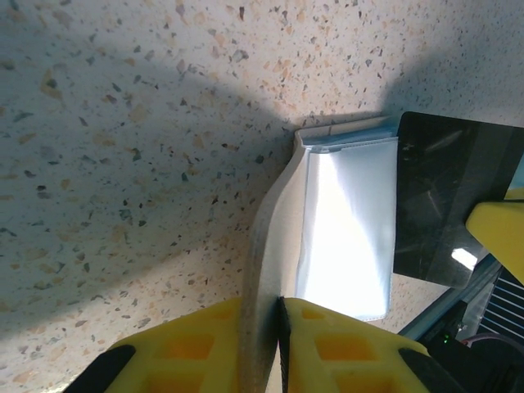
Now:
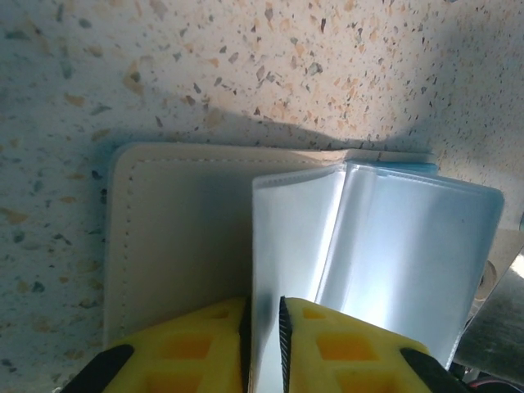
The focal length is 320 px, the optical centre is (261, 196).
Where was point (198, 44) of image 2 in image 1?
[110, 47]
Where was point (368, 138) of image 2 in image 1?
[311, 115]
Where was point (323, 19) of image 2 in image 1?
[241, 7]
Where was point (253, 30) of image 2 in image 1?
[166, 27]
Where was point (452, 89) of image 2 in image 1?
[402, 58]
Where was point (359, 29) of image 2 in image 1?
[284, 12]
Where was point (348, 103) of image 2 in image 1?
[282, 84]
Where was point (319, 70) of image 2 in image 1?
[245, 56]
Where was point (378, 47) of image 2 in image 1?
[308, 26]
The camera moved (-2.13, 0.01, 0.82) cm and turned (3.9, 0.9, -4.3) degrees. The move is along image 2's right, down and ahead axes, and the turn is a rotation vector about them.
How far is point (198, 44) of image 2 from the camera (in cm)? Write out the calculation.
In image 1: (110, 47)
Lens distortion: small
Corrected for the turn = (110, 47) rotated by (-3.9, -0.9, 4.3) degrees = (119, 61)
Disparity in x = 119 - 198 = -79 px
Pixels from centre = 119 - 261 = -142 px
Depth = (focal length * move right - pixels from centre * move ahead) / disparity = (320 * (-2.13) - (-142) * 0.82) / (-79) = (-681.6 - (-116.44)) / (-79) = -565.16 / (-79) = 7.2 cm
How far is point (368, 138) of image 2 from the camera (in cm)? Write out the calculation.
In image 1: (311, 115)
Lens distortion: small
Corrected for the turn = (311, 115) rotated by (-3.9, -0.9, 4.3) degrees = (310, 142)
Disparity in x = 310 - 368 = -58 px
Pixels from centre = 310 - 261 = 49 px
Depth = (focal length * move right - pixels from centre * move ahead) / disparity = (320 * (-2.13) - 49 * 0.82) / (-58) = (-681.6 - 40.18) / (-58) = -721.78 / (-58) = 12.4 cm
